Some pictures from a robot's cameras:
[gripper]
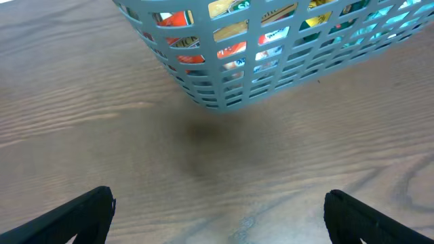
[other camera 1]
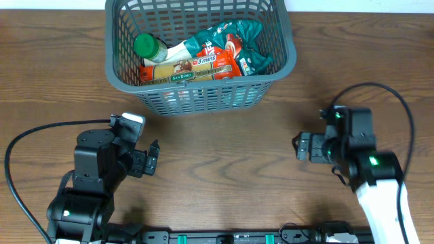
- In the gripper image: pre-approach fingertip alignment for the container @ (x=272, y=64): right: 2.2 in, up: 1.0 in
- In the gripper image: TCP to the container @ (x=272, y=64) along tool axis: 6.3 in
